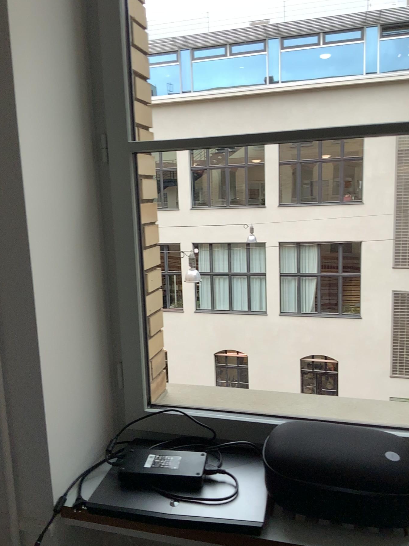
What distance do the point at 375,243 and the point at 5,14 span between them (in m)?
1.97

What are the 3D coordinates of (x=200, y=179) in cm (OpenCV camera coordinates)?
(-4, -83, 431)

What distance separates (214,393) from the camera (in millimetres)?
1523

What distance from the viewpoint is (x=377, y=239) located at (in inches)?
94.6

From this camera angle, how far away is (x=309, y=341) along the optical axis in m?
2.62

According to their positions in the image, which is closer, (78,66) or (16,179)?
(16,179)

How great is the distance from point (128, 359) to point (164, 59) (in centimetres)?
309

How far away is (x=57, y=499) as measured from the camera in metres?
1.10

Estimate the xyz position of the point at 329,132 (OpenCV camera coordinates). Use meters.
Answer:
(0.28, -0.32, 1.09)

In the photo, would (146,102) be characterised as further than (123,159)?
Yes

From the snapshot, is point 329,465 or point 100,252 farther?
point 100,252

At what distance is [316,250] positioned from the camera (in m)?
2.64

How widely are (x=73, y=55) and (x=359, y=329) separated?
1962mm

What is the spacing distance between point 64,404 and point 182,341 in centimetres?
160

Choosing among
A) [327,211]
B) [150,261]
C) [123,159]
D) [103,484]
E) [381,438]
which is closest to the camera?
[381,438]

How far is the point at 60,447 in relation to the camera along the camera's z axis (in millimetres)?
1097

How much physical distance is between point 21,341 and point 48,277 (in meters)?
0.15

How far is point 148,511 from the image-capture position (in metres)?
1.03

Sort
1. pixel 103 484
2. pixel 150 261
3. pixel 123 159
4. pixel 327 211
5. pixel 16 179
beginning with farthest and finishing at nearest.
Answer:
pixel 327 211 > pixel 150 261 > pixel 123 159 > pixel 103 484 > pixel 16 179

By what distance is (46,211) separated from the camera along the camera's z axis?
1036mm

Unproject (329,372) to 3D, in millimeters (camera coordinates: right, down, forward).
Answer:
(512, 407, 1978)

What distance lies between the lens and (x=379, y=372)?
8.24 feet

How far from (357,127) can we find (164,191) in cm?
276
